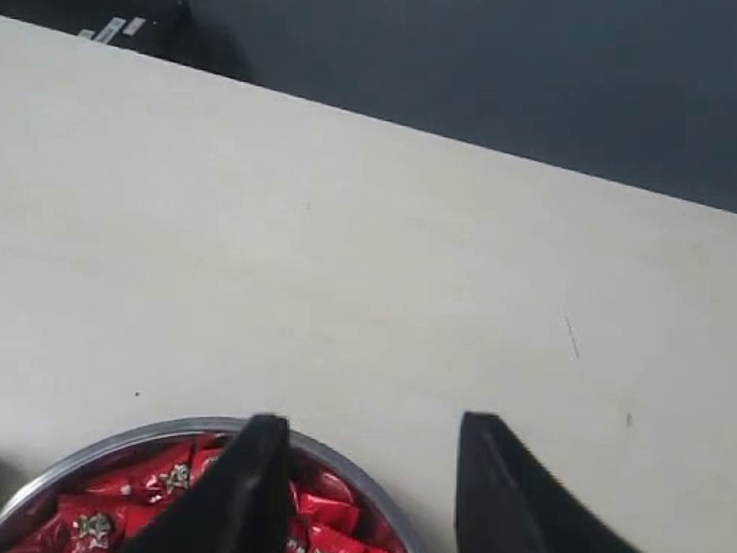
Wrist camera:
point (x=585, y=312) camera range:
443 mm
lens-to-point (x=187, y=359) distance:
423 mm
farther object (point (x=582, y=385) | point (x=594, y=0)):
point (x=594, y=0)
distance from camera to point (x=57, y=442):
394 mm
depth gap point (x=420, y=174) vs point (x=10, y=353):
87 mm
